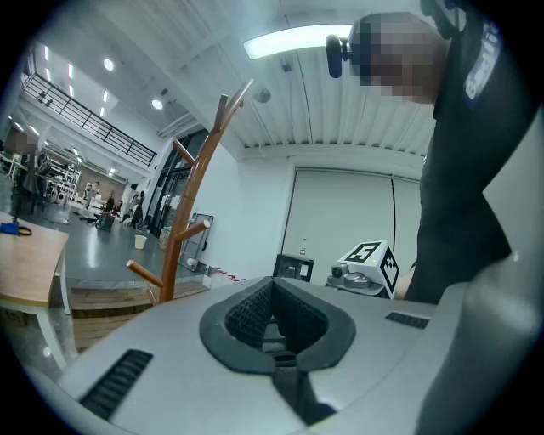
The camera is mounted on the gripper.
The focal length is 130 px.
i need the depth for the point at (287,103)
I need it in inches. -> ~55.0 inches
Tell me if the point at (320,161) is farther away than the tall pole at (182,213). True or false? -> True
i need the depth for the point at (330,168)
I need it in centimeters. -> ~212.7 centimeters
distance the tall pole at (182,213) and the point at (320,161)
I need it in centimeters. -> ~225.7 centimeters
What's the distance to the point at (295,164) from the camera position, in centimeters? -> ~224.0 centimeters
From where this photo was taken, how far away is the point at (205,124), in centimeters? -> ~165.5 centimeters
